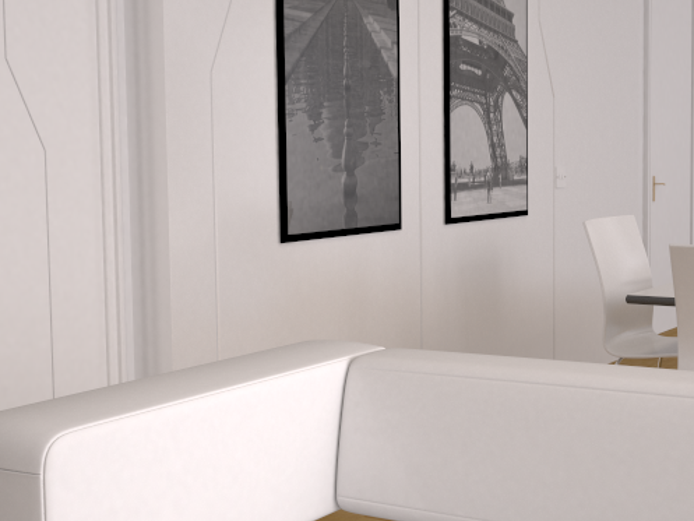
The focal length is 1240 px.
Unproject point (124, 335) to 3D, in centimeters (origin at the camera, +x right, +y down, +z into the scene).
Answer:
(-69, 23, 390)

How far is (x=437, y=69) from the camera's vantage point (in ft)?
16.9

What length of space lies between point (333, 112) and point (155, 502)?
2.95 m

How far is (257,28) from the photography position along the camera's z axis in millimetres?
4180

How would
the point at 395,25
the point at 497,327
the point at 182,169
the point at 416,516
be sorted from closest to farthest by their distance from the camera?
the point at 416,516
the point at 182,169
the point at 395,25
the point at 497,327

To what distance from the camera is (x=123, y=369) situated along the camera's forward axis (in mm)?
3905

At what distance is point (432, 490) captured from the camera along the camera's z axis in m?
1.96

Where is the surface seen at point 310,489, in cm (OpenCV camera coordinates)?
(-6, 37, 201)

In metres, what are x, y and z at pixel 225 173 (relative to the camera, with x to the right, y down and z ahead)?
(-0.39, -0.28, 4.08)

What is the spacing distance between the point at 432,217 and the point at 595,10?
78.5 inches

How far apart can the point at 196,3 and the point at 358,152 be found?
3.26 ft

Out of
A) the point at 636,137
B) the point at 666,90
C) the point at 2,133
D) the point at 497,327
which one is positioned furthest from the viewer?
the point at 666,90

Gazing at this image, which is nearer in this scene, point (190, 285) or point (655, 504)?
point (655, 504)

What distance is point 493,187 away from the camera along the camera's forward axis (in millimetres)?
5576

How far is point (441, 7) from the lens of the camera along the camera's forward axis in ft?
17.0

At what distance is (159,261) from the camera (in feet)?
12.8

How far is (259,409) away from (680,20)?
266 inches

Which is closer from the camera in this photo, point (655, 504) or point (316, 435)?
point (655, 504)

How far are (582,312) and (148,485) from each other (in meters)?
5.03

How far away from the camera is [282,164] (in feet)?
14.1

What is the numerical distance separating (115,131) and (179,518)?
7.42 feet

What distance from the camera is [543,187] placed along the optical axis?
6.05 meters

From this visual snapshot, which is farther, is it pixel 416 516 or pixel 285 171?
pixel 285 171
